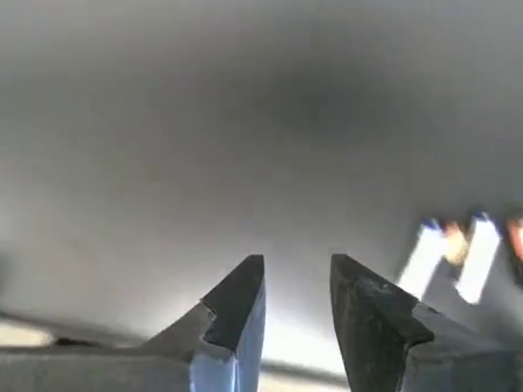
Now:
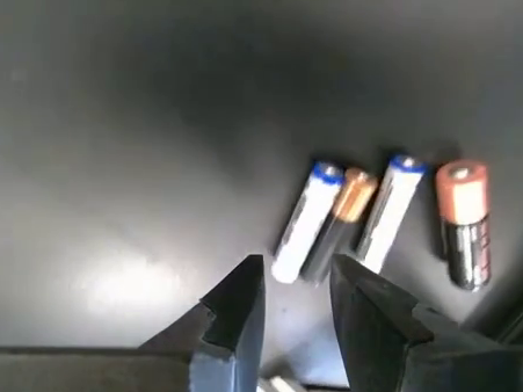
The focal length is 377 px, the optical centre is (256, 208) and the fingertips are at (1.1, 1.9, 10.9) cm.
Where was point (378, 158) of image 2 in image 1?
[465, 213]
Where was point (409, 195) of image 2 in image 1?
[492, 242]
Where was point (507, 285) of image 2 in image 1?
out of view
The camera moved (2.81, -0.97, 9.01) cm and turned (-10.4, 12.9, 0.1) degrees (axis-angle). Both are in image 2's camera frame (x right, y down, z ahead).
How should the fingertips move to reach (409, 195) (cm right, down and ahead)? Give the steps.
Match in image 1: (492, 242)
Lens distortion: too large to triangulate
Estimated depth ~ 11.0 cm
Right of the camera = (x - centre x) * depth / focal length = (409 - 256) * 11.0 / 377 = 4.5 cm
Down from the camera = (y - centre y) * depth / focal length = (195 - 208) * 11.0 / 377 = -0.4 cm
Offset = (right, down, depth) - fingertips = (4.5, -0.4, 11.0) - (1.1, 1.9, 10.9) = (3.4, -2.3, 0.1) cm
Between the fingers? no
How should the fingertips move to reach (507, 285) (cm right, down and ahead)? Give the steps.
Match in image 1: out of view, so can't triangulate
Estimated depth ~ 15.3 cm
Right of the camera = (x - centre x) * depth / focal length = (507 - 256) * 15.3 / 377 = 10.2 cm
Down from the camera = (y - centre y) * depth / focal length = (285 - 208) * 15.3 / 377 = 3.1 cm
Offset = (right, down, depth) - fingertips = (10.2, 3.1, 15.3) - (1.1, 1.9, 10.9) = (9.1, 1.2, 4.4) cm
Between the fingers? no
